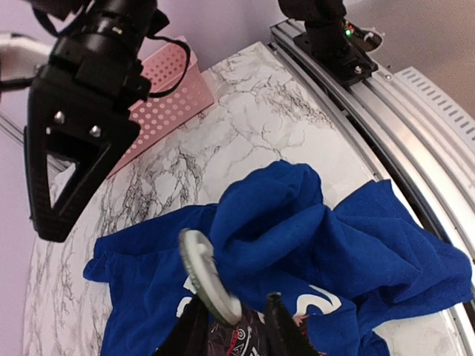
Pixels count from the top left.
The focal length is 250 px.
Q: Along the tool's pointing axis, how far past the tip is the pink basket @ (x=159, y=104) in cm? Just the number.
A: 33.6
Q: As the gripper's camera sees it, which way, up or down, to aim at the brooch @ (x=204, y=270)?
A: up
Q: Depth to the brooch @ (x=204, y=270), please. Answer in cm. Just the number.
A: 8.5
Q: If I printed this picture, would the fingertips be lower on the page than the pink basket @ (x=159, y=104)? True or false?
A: true
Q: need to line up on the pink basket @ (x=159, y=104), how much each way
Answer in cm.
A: 12.5 left; 2.6 up
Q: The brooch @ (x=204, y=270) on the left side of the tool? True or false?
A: true
